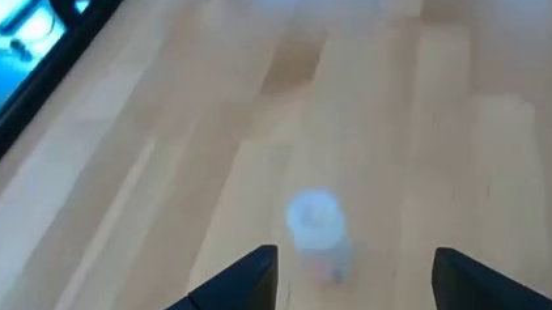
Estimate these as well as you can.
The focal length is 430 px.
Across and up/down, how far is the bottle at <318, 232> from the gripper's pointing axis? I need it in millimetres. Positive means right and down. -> (-11, 50)
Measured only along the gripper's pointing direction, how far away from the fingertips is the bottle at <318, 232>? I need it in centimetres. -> 13
